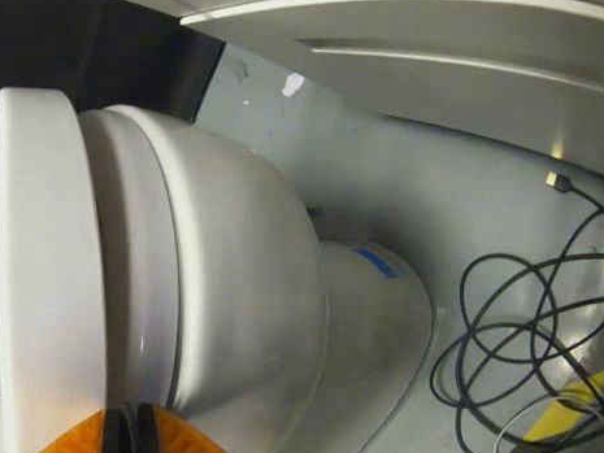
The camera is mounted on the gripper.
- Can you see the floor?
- Yep.
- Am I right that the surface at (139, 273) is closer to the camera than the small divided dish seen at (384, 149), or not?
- This photo doesn't show any small divided dish.
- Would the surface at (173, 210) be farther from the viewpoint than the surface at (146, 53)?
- Nope.
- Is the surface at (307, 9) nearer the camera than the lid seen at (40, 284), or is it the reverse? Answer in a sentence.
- In this photo, of the surface at (307, 9) and the lid seen at (40, 284), the one closer to the camera is the lid seen at (40, 284).
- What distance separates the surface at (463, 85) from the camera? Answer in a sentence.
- The picture puts the surface at (463, 85) at a depth of 308 millimeters.
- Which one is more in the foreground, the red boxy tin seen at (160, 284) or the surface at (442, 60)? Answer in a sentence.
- I can't spot any red boxy tin.
